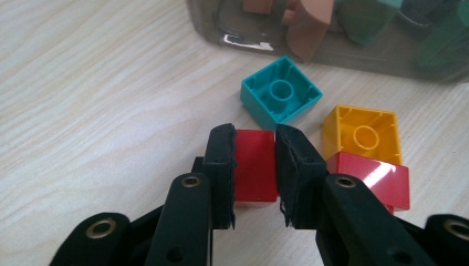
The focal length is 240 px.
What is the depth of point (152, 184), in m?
0.131
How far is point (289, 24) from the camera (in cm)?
14.3
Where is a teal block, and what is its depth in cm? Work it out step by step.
Pixel: (280, 95)
Opposite edges: (251, 114), (304, 74)
Apparent size = √((304 - 251)² + (114 - 74)²) = 66 px
Actual size ≈ 3.6 cm
Depth = focal length · actual size / apparent size = 240 · 3.6 / 66 = 13.1 cm
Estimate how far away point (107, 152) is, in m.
0.137
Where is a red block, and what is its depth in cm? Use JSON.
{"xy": [256, 193], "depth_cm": 9.4}
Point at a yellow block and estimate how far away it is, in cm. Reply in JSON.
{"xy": [361, 133], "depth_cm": 12.7}
